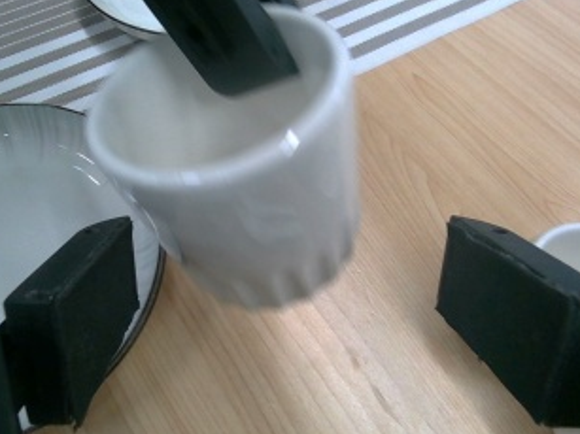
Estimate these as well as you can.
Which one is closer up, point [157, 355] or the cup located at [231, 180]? The cup located at [231, 180] is the nearer one.
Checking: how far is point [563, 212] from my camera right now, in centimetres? 27.0 cm from the camera.
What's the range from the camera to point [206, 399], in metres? Around 0.202 m.
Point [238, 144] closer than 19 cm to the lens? Yes
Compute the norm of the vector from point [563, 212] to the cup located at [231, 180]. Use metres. 0.266 m
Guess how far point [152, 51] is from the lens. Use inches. Somewhere near 4.2 in.
